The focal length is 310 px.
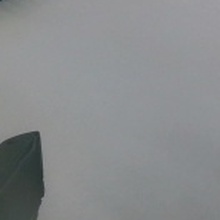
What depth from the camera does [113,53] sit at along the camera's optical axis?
28.1 cm

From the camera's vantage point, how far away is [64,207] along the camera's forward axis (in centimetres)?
17.0

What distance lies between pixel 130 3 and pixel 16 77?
0.537ft

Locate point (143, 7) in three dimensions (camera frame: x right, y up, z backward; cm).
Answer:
(3.7, 11.1, -34.5)

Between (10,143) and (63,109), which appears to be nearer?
(10,143)

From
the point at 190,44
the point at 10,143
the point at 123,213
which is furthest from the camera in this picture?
the point at 190,44

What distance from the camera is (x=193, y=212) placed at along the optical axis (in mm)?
159

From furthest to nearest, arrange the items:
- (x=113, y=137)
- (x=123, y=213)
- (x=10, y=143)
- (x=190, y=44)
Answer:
(x=190, y=44) > (x=113, y=137) > (x=123, y=213) > (x=10, y=143)

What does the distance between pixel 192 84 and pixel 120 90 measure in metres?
0.06

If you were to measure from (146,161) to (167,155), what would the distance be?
1.4 cm

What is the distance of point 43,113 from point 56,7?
181mm

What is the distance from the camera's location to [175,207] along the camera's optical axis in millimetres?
162

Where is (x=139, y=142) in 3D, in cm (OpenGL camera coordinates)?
(1.9, -2.1, -20.0)

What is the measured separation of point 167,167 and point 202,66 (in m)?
0.11

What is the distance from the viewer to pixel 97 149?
7.85 inches

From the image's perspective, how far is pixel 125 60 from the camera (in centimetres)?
27.2

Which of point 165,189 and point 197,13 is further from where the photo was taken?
point 197,13

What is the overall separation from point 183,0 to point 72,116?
206 millimetres

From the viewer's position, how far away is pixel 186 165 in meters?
0.18

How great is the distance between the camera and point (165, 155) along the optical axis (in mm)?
189

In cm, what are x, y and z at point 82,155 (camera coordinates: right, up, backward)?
(-1.7, -2.9, -19.7)

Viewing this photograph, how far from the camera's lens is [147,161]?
187 mm

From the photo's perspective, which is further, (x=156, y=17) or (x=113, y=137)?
(x=156, y=17)
